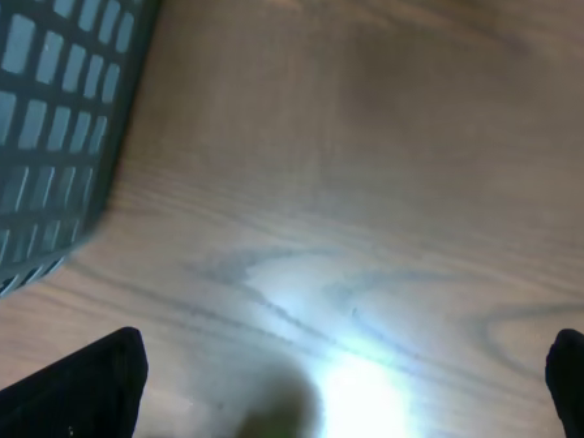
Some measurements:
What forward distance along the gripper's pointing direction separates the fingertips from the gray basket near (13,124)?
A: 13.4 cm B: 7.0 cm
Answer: A
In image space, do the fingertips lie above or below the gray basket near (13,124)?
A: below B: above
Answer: A
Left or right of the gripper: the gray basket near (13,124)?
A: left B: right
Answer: A
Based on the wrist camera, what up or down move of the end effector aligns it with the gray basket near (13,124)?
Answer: up 1.6 cm
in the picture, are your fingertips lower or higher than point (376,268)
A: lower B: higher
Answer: A
